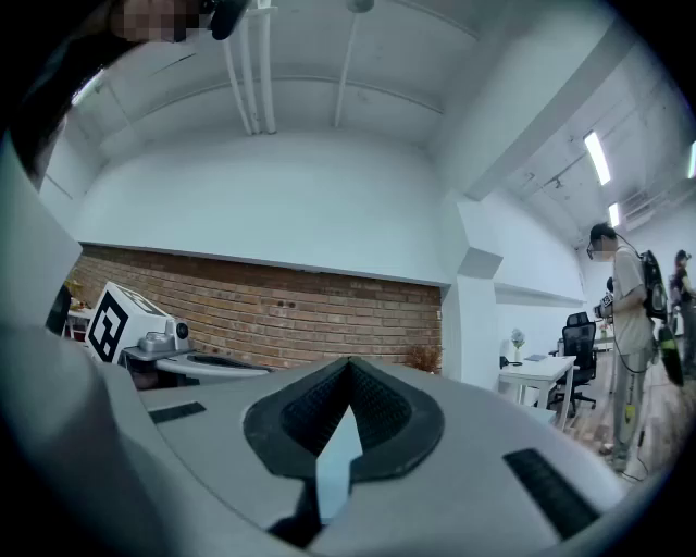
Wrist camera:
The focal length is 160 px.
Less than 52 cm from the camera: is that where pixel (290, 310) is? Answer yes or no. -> no
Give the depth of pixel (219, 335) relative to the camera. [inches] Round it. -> 33 in
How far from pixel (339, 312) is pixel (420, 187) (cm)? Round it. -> 132 cm
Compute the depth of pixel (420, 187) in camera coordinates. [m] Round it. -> 1.36 m
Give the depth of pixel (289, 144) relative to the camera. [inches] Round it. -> 49 in
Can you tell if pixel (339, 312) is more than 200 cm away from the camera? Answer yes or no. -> no
